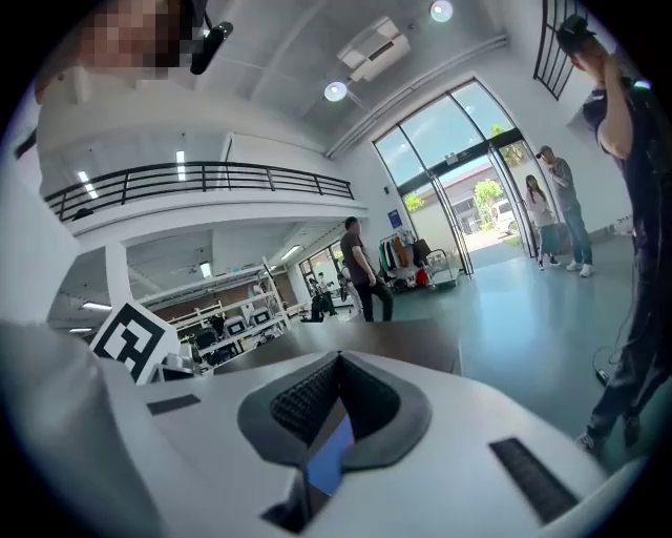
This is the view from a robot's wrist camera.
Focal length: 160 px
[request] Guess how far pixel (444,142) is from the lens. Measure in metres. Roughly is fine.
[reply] I'd say 2.80 m.
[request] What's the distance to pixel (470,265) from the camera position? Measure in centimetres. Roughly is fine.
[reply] Maybe 303 cm.
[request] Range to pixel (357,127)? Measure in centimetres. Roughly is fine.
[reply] Pixel (357,127) sits about 345 cm away.
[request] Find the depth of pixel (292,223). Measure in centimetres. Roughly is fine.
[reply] I'd estimate 371 cm.
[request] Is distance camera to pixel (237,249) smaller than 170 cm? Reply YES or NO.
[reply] NO.
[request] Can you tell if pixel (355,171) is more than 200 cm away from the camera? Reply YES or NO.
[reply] YES.
